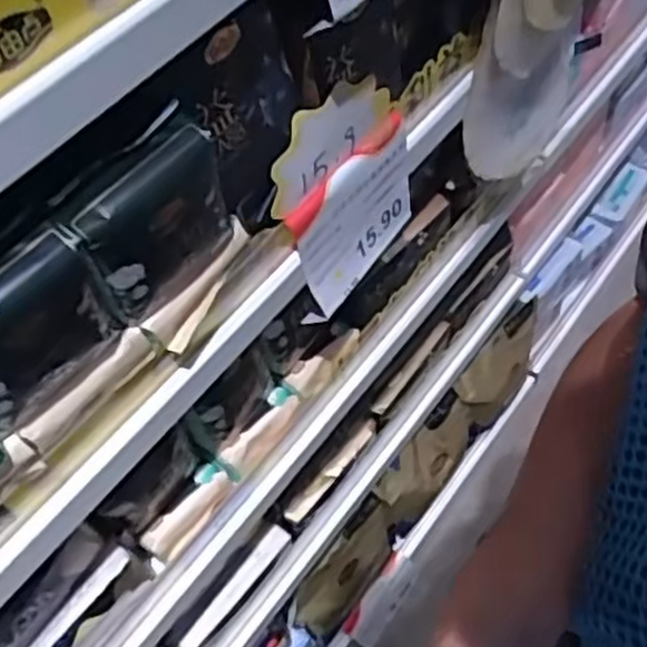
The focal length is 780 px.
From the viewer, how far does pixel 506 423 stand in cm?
145.1

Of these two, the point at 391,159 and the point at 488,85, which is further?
the point at 488,85

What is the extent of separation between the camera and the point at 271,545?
3.013 feet

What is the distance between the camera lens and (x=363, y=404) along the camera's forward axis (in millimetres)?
978

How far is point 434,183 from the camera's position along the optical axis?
861 mm

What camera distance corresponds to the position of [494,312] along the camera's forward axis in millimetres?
1207

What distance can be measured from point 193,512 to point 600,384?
1.547 feet

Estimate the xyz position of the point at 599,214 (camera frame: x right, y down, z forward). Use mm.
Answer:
(564, -223, 1538)

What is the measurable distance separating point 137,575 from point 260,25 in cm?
45.9

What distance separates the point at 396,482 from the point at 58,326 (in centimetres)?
79.6

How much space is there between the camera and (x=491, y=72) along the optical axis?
702 mm

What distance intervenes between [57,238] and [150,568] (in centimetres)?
43.4

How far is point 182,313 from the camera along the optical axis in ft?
1.701

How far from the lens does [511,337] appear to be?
4.158ft

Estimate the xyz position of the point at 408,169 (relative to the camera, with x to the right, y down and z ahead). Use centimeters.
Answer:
(7.7, -13.6, 68.3)

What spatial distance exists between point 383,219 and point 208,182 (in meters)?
0.264

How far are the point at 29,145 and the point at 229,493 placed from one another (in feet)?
1.518

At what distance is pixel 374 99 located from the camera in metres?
0.587

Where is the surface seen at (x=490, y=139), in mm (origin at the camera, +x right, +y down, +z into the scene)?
(167, -182, 757)
